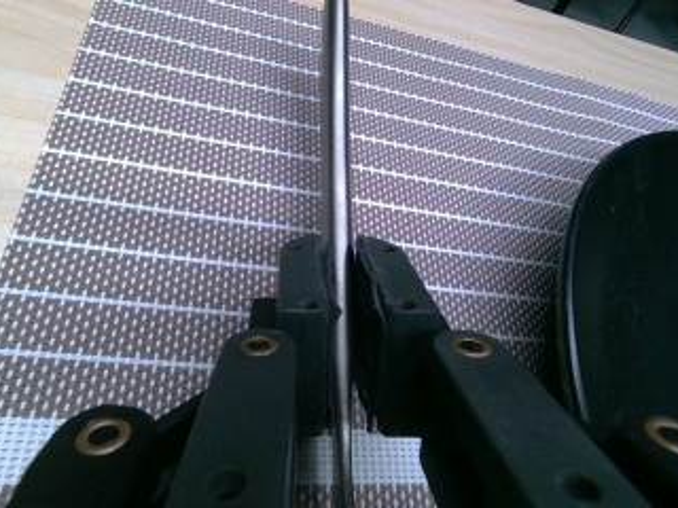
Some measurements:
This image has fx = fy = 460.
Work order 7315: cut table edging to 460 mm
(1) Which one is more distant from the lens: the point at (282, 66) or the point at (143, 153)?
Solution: point at (282, 66)
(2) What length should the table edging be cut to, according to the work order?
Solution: The table edging should be cut to 460 mm.
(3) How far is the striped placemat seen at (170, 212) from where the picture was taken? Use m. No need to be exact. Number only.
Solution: 0.11
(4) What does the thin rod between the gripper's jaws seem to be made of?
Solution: Shiny metal
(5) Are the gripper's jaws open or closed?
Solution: The jaws are closed around a thin rod.
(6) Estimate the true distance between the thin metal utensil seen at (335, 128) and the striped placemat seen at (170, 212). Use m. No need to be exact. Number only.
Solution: 0.05
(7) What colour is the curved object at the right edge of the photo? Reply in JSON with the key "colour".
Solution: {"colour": "black"}
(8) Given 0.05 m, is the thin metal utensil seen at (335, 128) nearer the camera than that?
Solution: No
